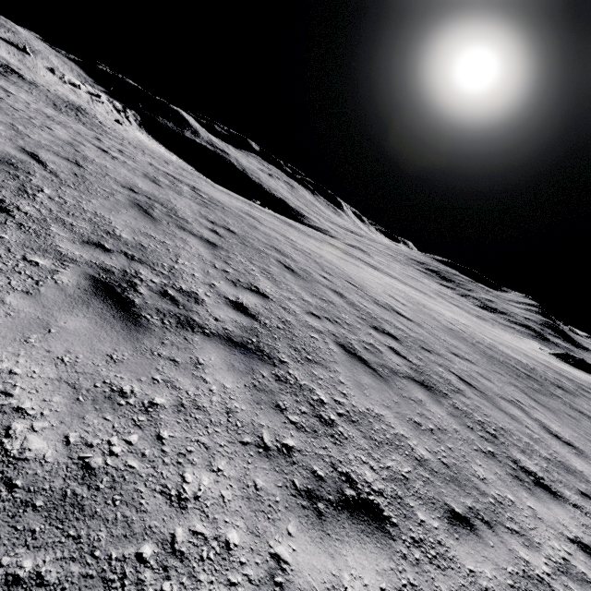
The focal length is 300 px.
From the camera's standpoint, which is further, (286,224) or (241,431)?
(286,224)

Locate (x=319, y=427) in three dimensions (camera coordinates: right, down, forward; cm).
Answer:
(28, 151, 340)

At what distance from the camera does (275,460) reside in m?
2.70

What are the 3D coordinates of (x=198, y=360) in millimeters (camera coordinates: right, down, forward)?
(-1105, 738, 3352)

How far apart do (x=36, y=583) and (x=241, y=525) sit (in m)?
1.12

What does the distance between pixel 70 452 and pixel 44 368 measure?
792 millimetres

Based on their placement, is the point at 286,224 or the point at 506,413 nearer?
the point at 506,413

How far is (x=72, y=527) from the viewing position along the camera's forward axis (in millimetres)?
1646

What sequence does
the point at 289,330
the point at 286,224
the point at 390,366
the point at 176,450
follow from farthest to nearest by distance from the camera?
1. the point at 286,224
2. the point at 390,366
3. the point at 289,330
4. the point at 176,450

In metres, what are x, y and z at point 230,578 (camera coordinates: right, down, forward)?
(-0.40, 1.72, 1.79)

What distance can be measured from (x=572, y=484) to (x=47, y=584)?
25.4 ft

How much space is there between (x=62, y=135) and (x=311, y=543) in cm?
1236

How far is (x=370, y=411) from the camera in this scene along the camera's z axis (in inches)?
166

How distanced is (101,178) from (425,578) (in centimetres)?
922

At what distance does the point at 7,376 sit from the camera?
2168 millimetres

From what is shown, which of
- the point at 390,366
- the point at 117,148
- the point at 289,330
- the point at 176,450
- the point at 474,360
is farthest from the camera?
the point at 117,148

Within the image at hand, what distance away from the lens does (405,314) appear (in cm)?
1194

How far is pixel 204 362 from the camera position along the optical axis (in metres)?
3.38

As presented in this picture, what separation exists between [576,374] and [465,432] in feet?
97.2

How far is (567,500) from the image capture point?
15.6 feet

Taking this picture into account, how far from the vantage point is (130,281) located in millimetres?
4066

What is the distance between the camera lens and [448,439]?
4.63 meters

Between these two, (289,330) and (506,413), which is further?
(506,413)
